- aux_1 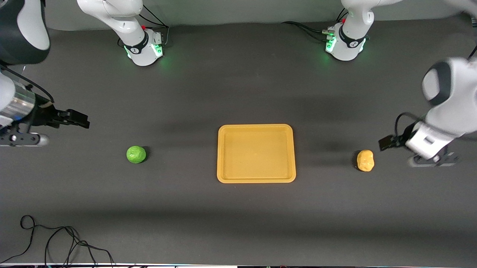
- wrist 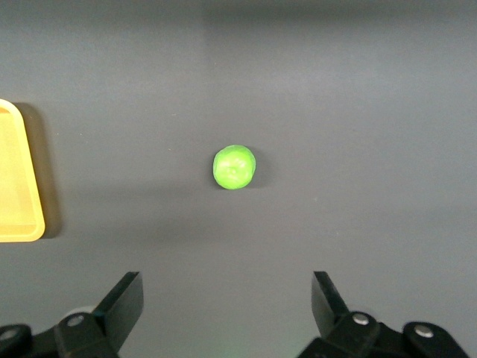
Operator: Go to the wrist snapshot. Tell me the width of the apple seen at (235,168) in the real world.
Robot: 7.3 cm
